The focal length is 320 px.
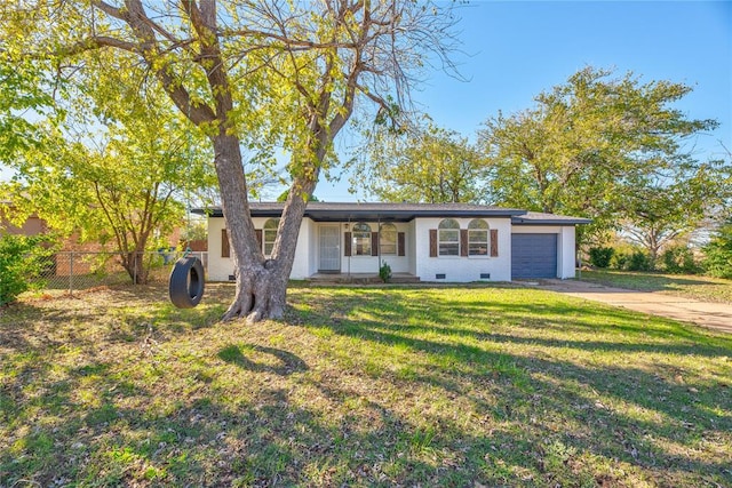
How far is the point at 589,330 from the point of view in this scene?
5.50 metres

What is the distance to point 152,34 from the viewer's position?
509 centimetres

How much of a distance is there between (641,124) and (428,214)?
1557 cm

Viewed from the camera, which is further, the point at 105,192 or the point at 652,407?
the point at 105,192

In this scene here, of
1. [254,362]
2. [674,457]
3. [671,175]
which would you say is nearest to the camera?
[674,457]

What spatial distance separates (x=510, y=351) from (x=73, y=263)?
11.1m

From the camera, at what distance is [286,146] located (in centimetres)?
495

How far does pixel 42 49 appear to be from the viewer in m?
5.17

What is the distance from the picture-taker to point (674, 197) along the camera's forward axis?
16125 millimetres

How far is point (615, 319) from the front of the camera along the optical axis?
6.40 meters

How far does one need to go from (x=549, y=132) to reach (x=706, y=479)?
20.3 metres

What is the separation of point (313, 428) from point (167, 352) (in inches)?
109

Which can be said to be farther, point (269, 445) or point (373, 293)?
point (373, 293)

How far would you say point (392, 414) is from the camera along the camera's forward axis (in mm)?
2857

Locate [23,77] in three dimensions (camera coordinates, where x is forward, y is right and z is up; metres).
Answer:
(5.09, -5.53, 2.70)

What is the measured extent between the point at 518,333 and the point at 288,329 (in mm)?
3824

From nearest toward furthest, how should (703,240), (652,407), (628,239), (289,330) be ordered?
(652,407) → (289,330) → (703,240) → (628,239)

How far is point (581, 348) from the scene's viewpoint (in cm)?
459

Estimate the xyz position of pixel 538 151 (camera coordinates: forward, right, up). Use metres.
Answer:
(19.06, 10.42, 5.61)

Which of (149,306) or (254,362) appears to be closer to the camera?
(254,362)

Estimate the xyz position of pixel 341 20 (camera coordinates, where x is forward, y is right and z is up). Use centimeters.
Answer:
(491, -38, 350)

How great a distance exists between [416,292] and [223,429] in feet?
24.9

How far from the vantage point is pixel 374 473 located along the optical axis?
7.23ft
